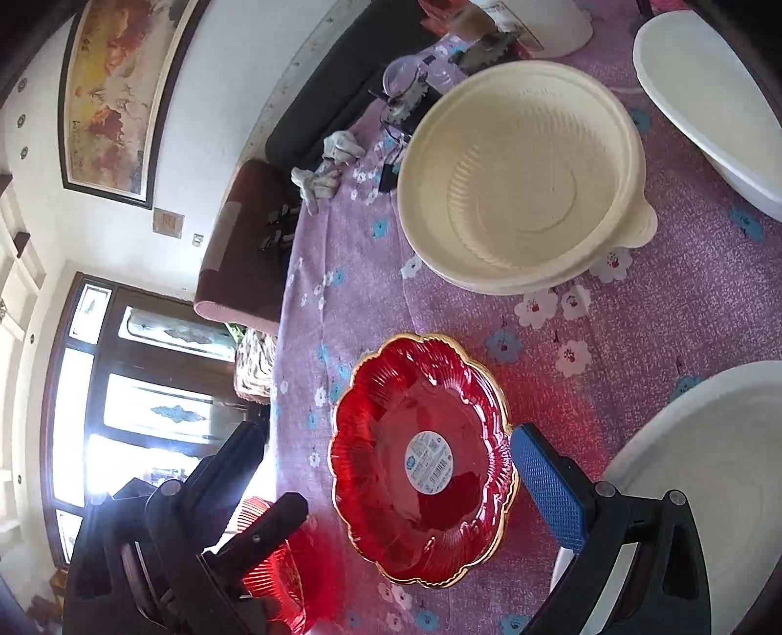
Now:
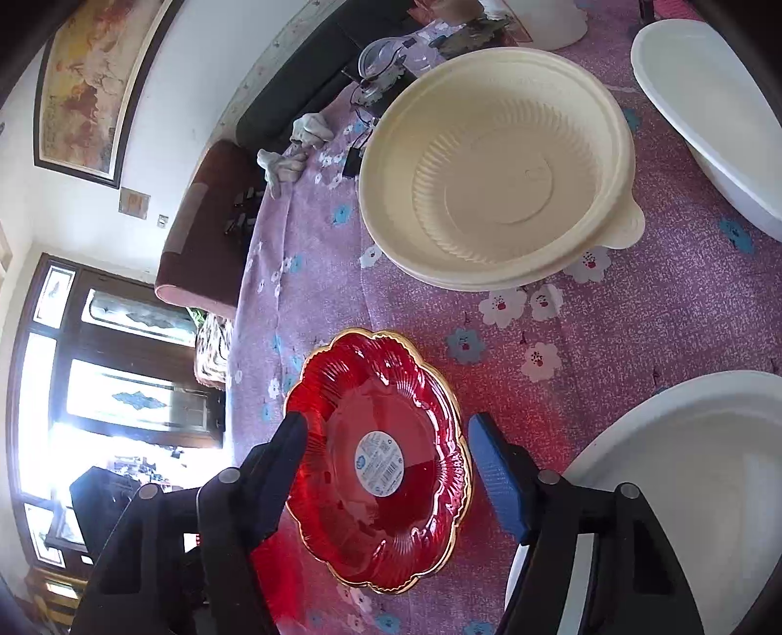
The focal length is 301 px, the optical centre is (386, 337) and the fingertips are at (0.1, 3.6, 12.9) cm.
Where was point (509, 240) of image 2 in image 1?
[539, 246]
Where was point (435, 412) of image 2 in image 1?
[483, 407]
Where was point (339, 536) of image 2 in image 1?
[389, 535]
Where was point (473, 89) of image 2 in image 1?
[494, 103]
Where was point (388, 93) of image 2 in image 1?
[415, 110]
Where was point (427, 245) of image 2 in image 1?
[464, 254]
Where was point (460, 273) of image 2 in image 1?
[496, 279]
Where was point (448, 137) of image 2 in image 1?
[476, 150]
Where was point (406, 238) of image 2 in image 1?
[444, 248]
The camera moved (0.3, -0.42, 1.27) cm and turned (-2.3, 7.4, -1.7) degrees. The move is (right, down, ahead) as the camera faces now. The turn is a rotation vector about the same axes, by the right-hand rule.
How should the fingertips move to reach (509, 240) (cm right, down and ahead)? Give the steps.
Same point in image 1: (539, 246)
Lens distortion: too large to triangulate
Depth by eye ≈ 14.7 cm
Right of the camera ≈ 6.7 cm
Down from the camera ≈ -5.2 cm
Offset = (right, down, depth) - fingertips = (6.7, -5.2, 14.7) - (0.1, 3.6, 12.9) = (6.6, -8.8, 1.8) cm
Is that point where the fingertips would close? no
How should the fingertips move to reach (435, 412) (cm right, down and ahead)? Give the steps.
Same point in image 1: (483, 407)
Lens distortion: too large to triangulate
Depth by eye ≈ 15.4 cm
Right of the camera ≈ 2.6 cm
Down from the camera ≈ 4.0 cm
Offset = (right, down, depth) - fingertips = (2.6, 4.0, 15.4) - (0.1, 3.6, 12.9) = (2.5, 0.4, 2.5) cm
Is that point where the fingertips would close? no
